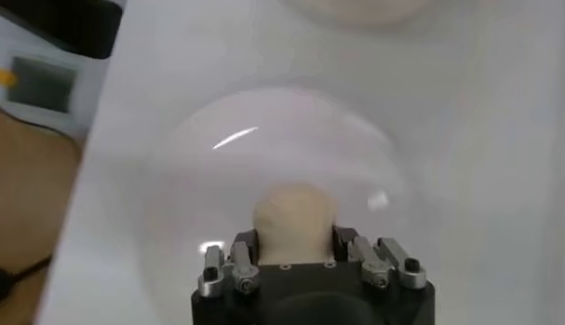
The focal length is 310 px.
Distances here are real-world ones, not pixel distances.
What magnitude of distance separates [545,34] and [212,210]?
0.535 meters

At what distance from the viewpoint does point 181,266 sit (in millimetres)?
340

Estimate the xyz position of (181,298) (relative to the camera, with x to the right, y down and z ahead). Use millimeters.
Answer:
(-113, 151, 336)

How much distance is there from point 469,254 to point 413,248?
80mm

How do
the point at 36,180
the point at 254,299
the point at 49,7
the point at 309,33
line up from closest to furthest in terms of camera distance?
1. the point at 254,299
2. the point at 309,33
3. the point at 49,7
4. the point at 36,180

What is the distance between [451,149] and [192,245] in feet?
1.160

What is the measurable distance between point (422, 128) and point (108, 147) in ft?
1.272

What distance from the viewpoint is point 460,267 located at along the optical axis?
394 mm

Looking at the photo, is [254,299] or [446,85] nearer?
[254,299]

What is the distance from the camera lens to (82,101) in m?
0.798

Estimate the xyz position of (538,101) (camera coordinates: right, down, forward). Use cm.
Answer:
(36.6, -8.8, 43.7)

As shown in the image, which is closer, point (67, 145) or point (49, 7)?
point (49, 7)

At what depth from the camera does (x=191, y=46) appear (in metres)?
0.370

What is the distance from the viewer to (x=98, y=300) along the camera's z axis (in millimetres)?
326

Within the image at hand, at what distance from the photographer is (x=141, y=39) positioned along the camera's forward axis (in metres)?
0.360

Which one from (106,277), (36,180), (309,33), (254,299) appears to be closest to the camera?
(254,299)

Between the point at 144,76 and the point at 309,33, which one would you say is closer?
the point at 144,76

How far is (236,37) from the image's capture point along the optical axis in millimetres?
381

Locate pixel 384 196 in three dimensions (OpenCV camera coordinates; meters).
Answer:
(0.126, 0.041, 0.377)

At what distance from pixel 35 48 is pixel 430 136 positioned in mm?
954

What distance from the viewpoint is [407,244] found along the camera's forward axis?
385 mm

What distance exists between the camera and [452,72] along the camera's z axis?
1.388ft

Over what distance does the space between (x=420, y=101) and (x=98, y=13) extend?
82.0 centimetres
